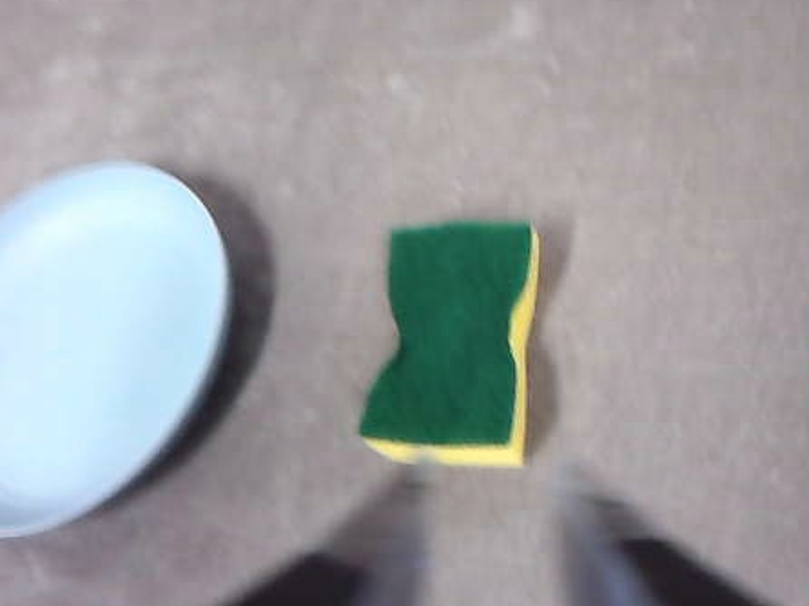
The gap between the jaw tips and the sponge at 448,398 is about 19.7 centimetres.
From the end effector fingertips to the plate at 62,349 it is 38.4 centimetres.
